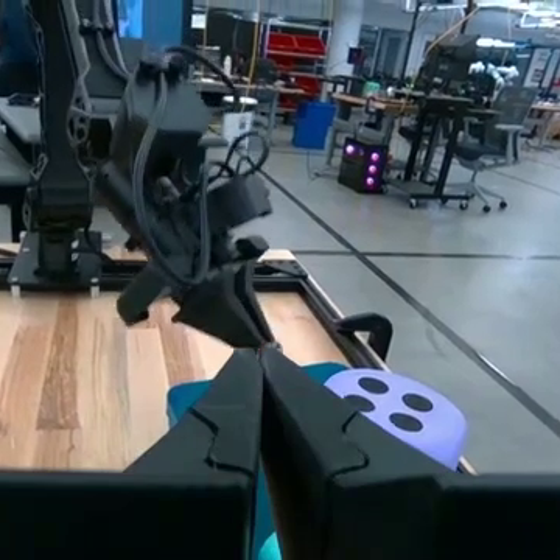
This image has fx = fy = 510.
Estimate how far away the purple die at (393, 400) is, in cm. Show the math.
Real span ~ 7.5 cm
Edges: (344, 372), (464, 442)
Span in the image = sqrt((464 - 344)**2 + (442 - 372)**2) = 139 px
Depth = focal length * real span / span in the image = 510 * 7.5 / 139 = 27.5 cm
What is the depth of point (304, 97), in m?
5.568
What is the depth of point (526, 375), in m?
2.226
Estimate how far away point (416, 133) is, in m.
4.549
